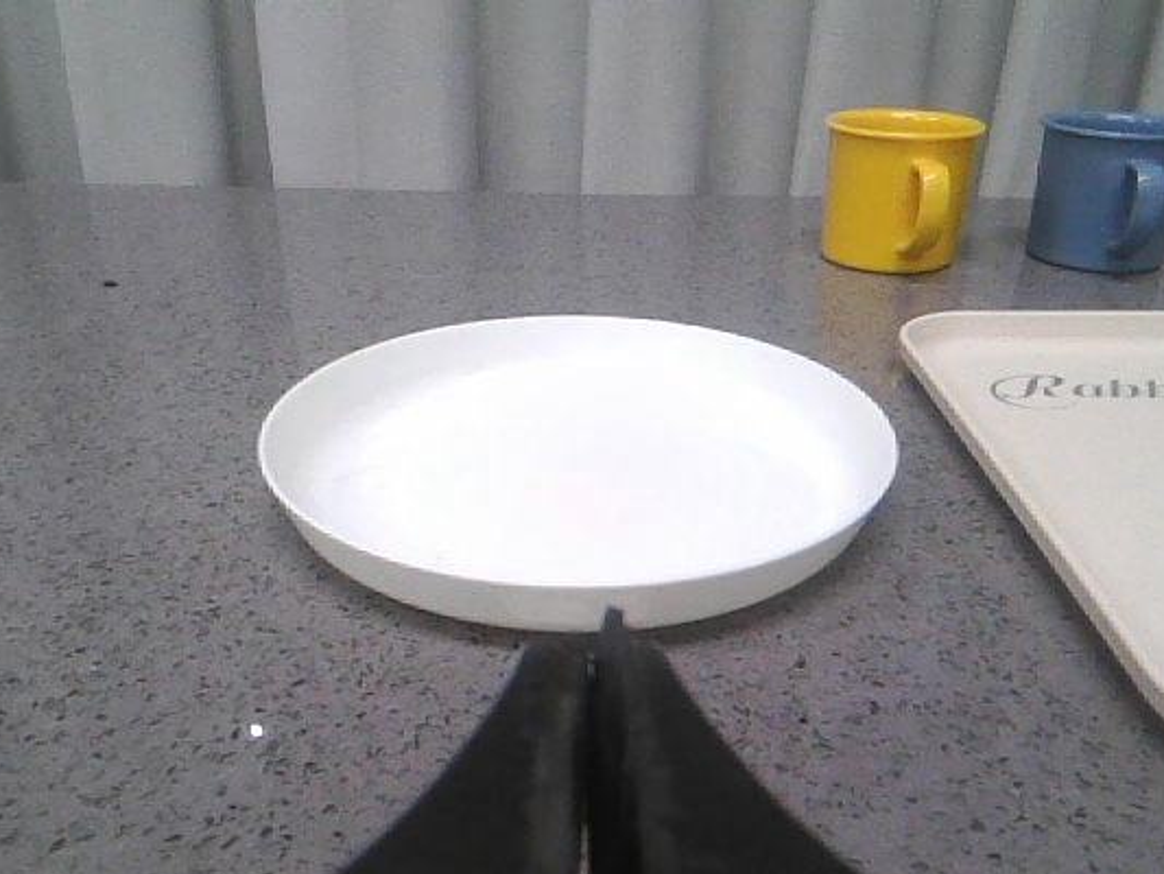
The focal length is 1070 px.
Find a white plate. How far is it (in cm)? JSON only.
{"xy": [523, 470], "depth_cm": 33.4}
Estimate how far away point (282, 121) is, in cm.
68.5
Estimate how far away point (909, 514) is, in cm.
31.3
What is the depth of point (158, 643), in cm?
25.1
